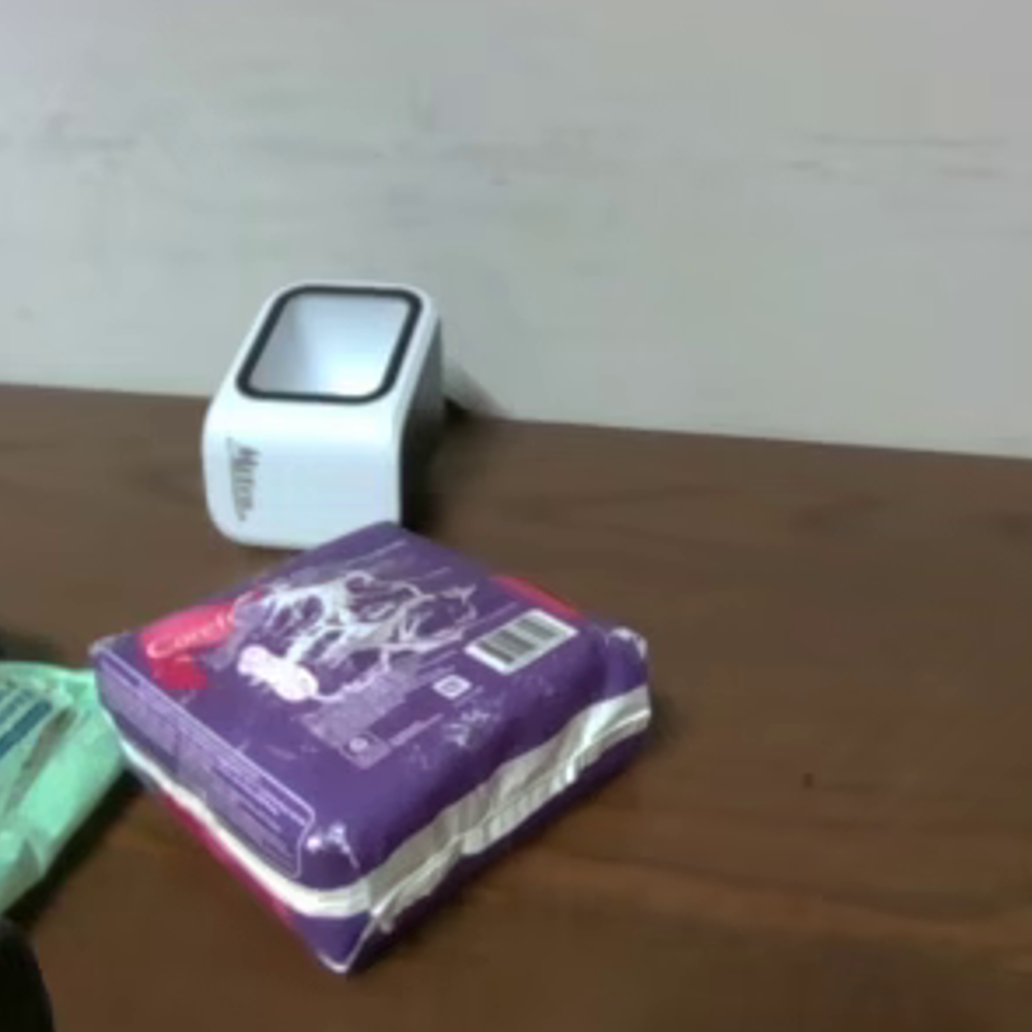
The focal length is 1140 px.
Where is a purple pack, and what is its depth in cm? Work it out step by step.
Position in the image: (376, 708)
Edge pixels: (197, 827), (521, 583)
Size in pixels = sqrt((521 - 197)**2 + (827 - 583)**2) = 406 px
Physical size ~ 11.8 cm
Depth = focal length * physical size / size in pixels = 1140 * 11.8 / 406 = 33.1 cm
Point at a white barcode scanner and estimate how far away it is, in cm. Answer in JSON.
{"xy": [323, 421], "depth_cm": 46.9}
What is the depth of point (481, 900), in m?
0.327
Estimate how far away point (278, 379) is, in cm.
49.2
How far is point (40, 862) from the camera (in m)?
0.319
